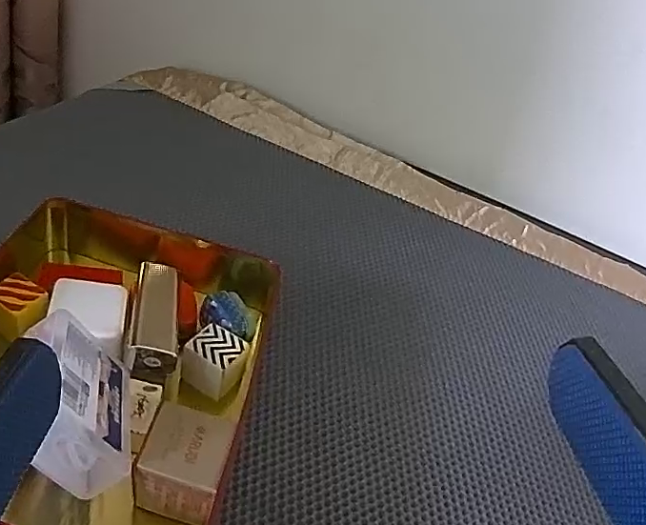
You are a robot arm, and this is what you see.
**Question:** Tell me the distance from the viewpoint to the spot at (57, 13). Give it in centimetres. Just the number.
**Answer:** 76.1

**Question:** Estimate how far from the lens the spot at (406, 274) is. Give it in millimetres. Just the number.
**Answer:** 477

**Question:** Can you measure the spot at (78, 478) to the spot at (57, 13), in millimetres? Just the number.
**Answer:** 764

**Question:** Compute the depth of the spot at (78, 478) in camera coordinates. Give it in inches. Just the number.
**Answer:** 9.1

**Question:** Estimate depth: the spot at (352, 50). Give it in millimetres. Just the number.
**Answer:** 638

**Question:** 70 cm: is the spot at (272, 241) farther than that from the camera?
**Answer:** No.

